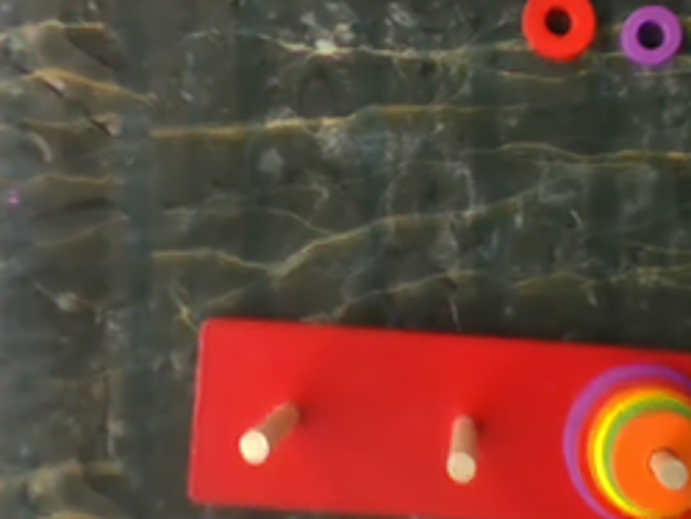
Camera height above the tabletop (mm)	423
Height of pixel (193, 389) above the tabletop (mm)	0
